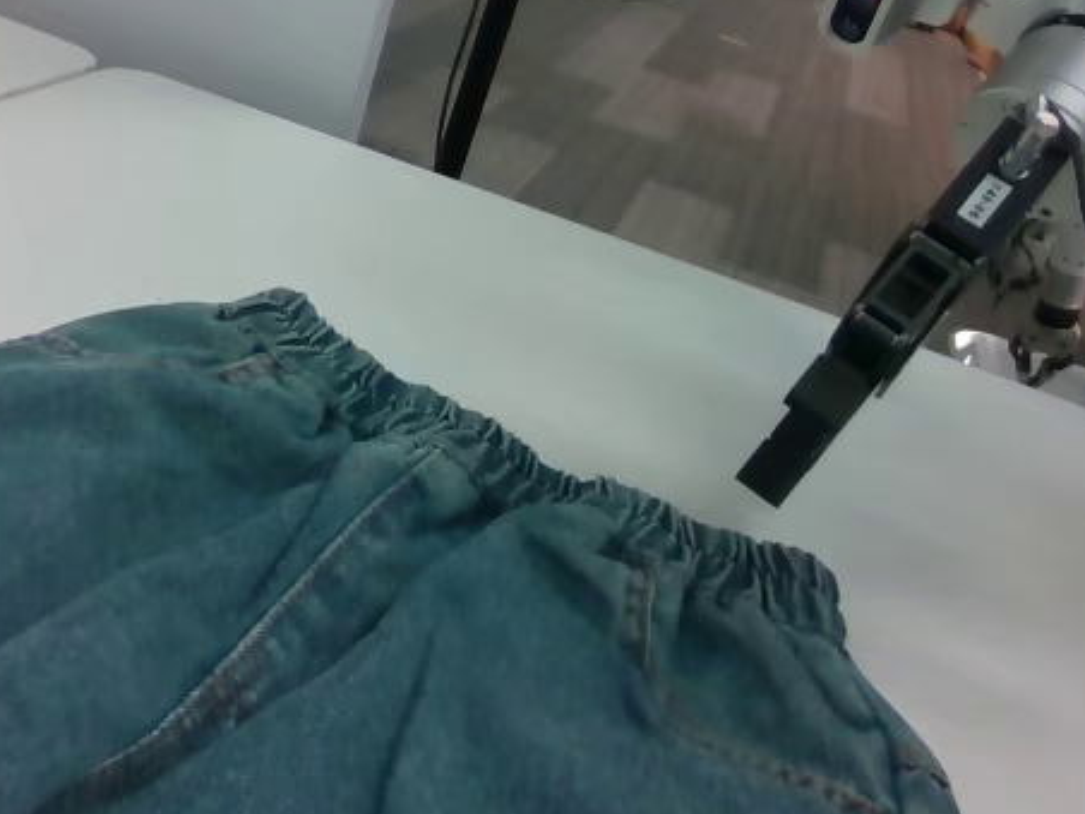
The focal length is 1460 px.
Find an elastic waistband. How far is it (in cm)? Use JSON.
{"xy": [368, 397], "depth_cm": 48.6}
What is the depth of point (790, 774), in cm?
36.9
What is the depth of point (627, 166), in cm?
309.2
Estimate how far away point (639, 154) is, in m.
3.215
